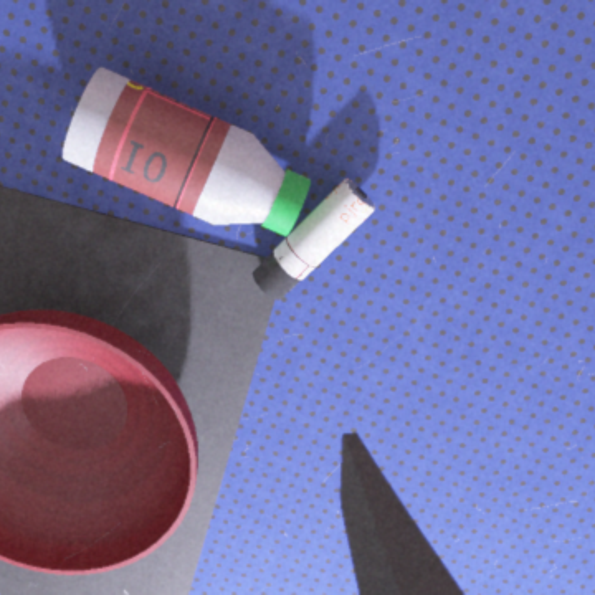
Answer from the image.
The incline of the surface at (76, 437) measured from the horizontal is 0 degrees.
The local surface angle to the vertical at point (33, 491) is 55 degrees.
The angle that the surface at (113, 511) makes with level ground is 44 degrees.
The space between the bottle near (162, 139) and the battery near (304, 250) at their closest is 0.2 inches.
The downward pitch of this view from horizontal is 65 degrees.
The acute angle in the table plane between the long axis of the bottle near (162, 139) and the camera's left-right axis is 24 degrees.
